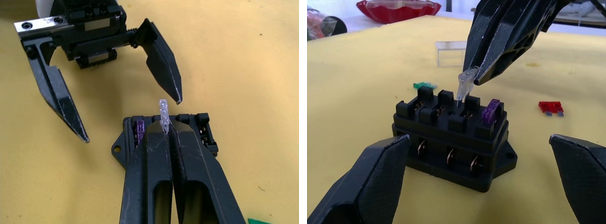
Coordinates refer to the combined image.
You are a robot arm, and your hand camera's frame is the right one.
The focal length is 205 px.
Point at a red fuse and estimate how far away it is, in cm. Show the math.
Position in the image: (551, 107)
Opposite edges: (540, 108), (562, 108)
Size in pixels = 562 − 540 = 22 px
True size ≈ 2.1 cm
Distance from the camera = focal length × true size ÷ size in pixels = 205 × 2.1 ÷ 22 = 19.6 cm
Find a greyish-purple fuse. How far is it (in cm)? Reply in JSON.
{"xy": [491, 111], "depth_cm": 11.5}
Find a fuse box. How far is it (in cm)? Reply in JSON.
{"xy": [450, 140], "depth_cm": 12.0}
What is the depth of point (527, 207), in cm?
11.1
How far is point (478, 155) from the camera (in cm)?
11.6
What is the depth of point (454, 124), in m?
0.12
